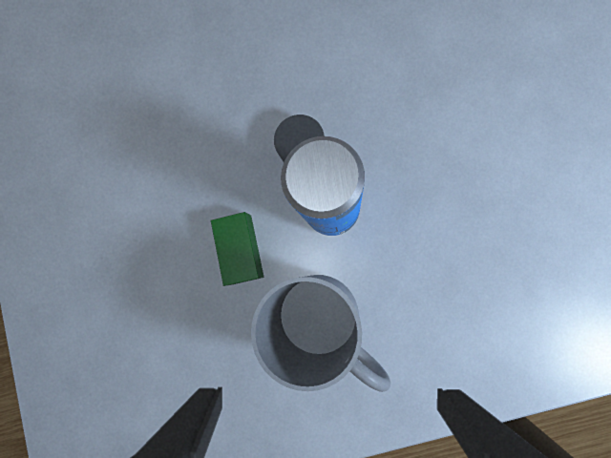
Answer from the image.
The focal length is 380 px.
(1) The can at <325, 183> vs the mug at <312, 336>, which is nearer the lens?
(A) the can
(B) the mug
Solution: A
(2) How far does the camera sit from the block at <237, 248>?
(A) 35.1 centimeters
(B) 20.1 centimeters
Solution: A
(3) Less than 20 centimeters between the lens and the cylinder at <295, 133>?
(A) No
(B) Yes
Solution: A
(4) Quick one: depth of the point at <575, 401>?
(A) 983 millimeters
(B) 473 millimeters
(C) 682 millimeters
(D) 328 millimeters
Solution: D
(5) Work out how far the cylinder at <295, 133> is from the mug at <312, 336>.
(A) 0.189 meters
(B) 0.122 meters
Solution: A
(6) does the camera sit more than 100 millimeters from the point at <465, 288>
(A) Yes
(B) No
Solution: A
